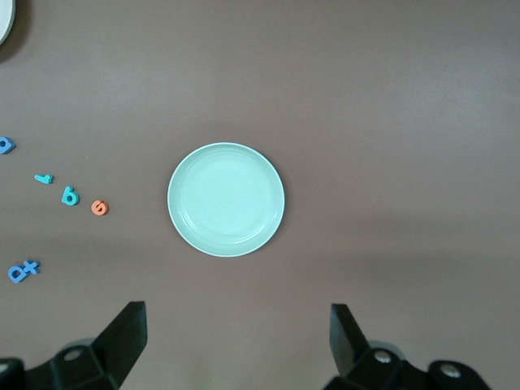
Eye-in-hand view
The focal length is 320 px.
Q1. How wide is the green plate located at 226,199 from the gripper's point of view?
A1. 19.8 cm

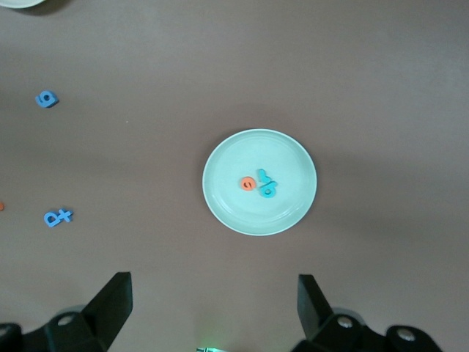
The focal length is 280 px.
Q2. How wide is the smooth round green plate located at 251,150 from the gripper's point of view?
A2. 19.8 cm

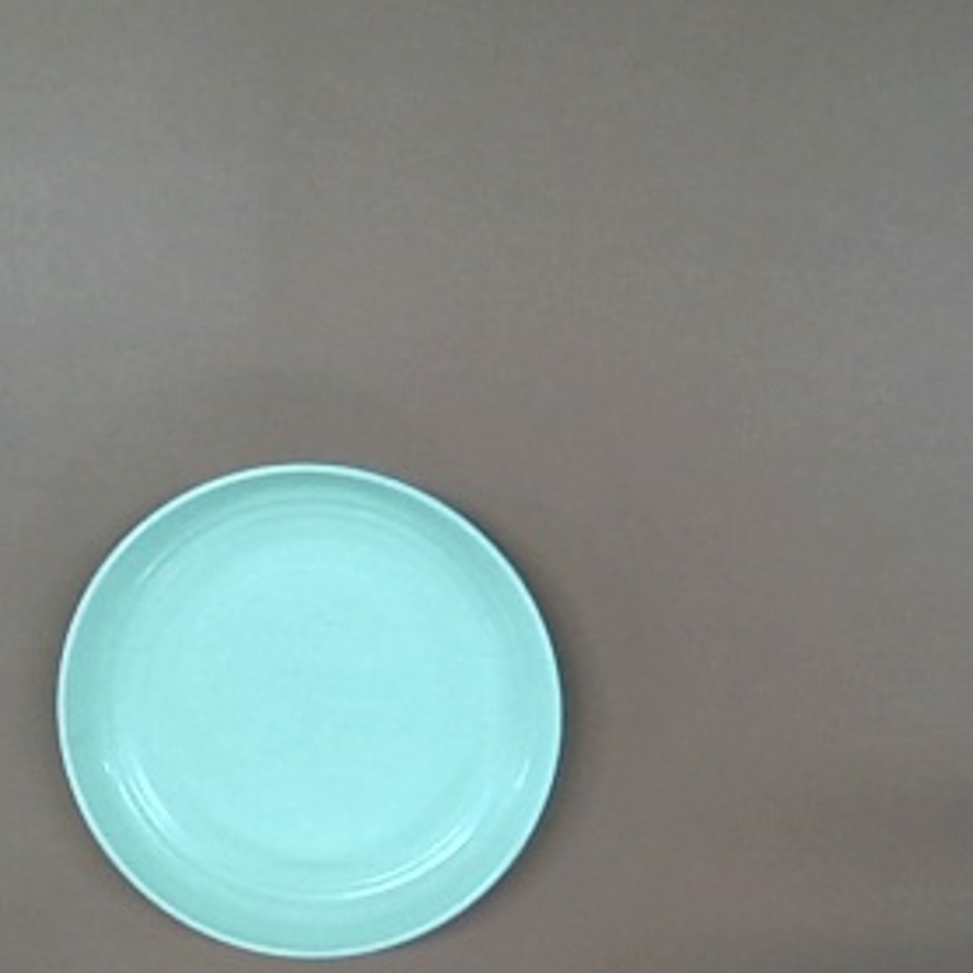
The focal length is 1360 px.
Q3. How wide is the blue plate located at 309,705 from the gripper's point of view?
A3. 19.7 cm

